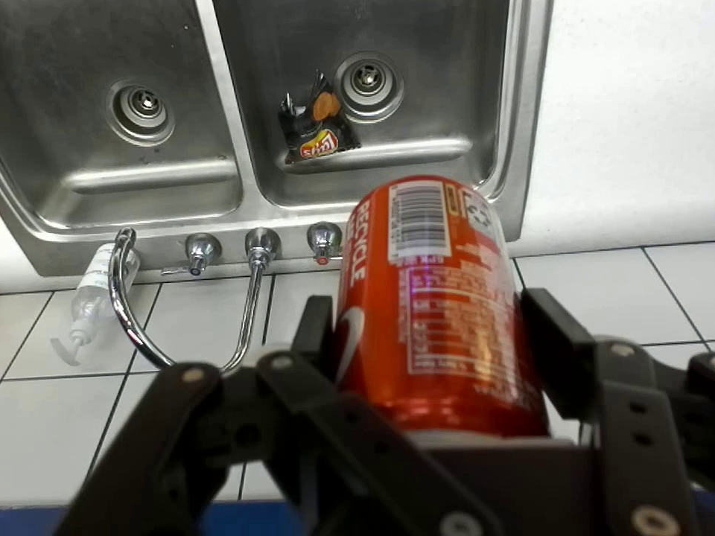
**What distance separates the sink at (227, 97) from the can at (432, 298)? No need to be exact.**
67 centimeters.

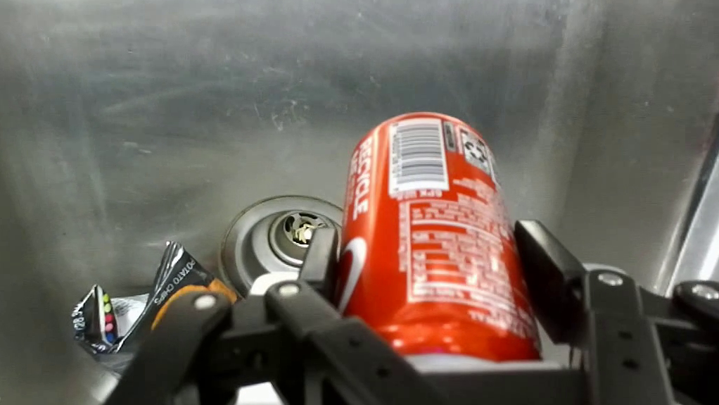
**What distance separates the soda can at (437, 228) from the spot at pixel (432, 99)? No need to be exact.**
19 centimeters.

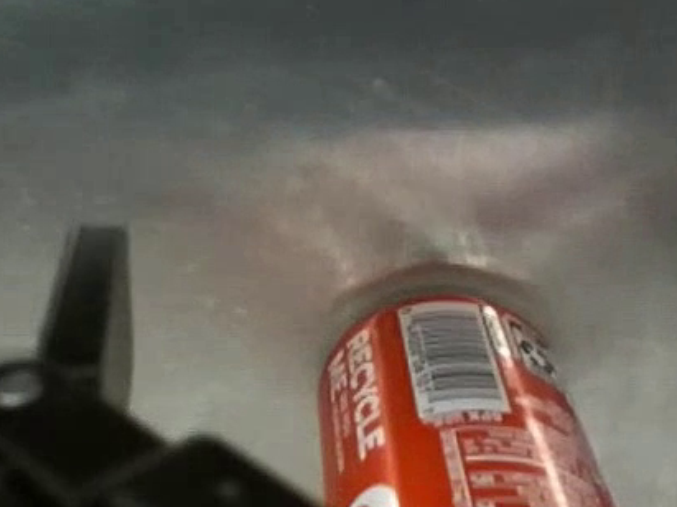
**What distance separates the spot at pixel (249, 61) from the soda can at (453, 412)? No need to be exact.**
8 centimeters.

